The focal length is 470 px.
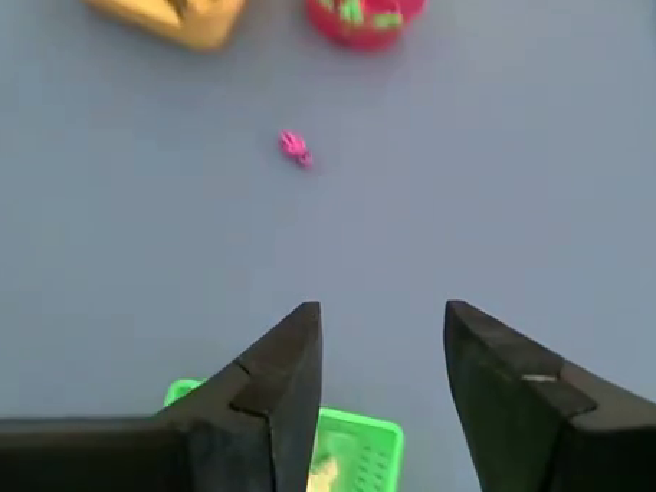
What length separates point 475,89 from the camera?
1.517 feet

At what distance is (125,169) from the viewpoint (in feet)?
1.23

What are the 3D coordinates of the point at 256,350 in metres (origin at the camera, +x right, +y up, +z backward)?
(-0.012, -0.018, -0.080)

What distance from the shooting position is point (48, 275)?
34.2 cm

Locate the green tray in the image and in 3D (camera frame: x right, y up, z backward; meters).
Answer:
(348, 451), at (0.015, -0.150, -0.340)

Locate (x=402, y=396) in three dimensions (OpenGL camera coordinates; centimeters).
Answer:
(5.9, -11.9, -36.9)

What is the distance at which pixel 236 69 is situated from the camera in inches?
16.39

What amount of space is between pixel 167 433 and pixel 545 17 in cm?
59.6

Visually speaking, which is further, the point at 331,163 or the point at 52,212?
the point at 331,163

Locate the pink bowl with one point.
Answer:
(364, 9)

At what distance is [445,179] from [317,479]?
0.27 metres

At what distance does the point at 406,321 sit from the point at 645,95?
1.258 feet

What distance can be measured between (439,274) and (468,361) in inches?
12.63

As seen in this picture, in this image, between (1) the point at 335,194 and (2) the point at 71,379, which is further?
(1) the point at 335,194

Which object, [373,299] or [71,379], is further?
[373,299]

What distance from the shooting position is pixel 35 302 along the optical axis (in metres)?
0.34

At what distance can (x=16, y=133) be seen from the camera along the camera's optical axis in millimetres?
365

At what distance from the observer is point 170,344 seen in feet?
1.14

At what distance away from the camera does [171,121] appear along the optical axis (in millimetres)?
392
